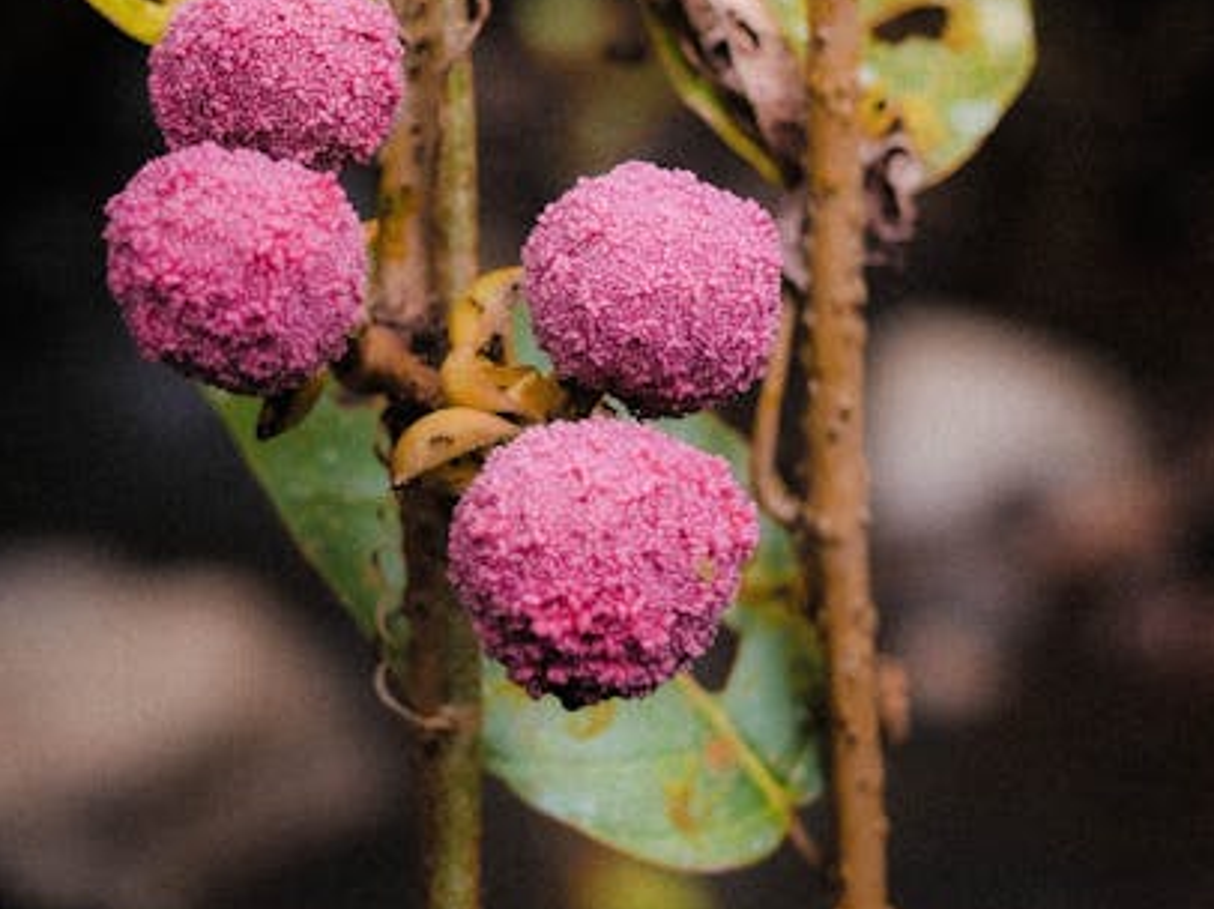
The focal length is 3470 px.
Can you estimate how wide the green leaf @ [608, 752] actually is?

approx. 4.2 cm

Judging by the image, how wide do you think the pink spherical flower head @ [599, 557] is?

approx. 2.3 cm

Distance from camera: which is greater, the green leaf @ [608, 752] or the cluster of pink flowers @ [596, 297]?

the green leaf

